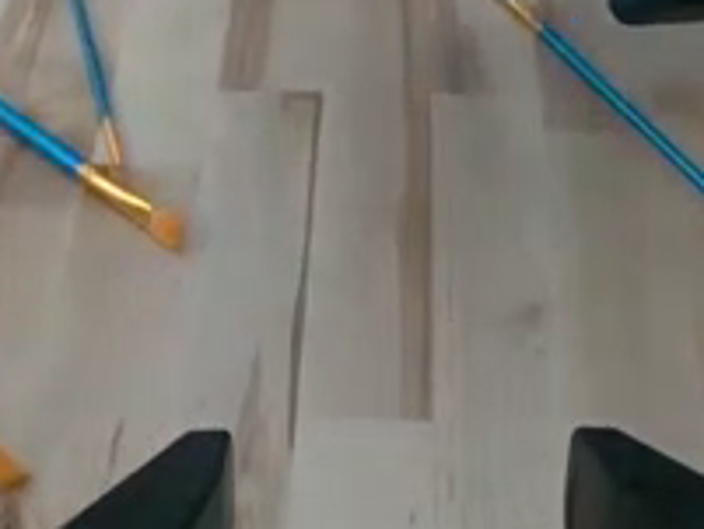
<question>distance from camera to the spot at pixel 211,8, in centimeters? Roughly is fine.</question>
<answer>50 centimeters</answer>
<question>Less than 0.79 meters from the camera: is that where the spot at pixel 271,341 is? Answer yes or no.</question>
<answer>yes</answer>
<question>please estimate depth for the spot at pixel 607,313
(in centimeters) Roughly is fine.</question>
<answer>39 centimeters</answer>
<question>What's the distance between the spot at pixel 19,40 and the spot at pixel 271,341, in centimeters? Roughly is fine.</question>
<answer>20 centimeters</answer>
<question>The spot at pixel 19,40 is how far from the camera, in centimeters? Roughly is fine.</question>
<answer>49 centimeters</answer>
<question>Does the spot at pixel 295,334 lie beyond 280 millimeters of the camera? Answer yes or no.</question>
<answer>yes</answer>
